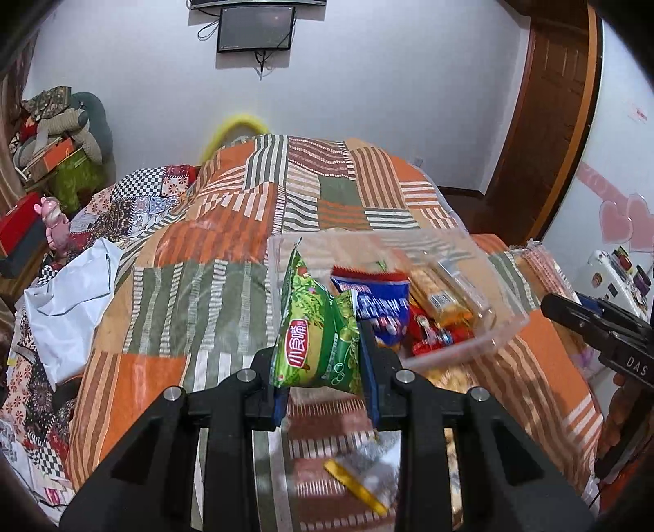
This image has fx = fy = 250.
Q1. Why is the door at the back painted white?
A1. The door at the back isn't white; it's brown.

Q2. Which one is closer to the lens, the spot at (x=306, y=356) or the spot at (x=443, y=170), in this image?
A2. spot at (x=306, y=356)

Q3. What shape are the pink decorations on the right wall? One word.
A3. Hearts

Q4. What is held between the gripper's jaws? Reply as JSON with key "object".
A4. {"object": "snack packet"}

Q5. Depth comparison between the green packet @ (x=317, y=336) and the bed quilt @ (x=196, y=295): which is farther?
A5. bed quilt

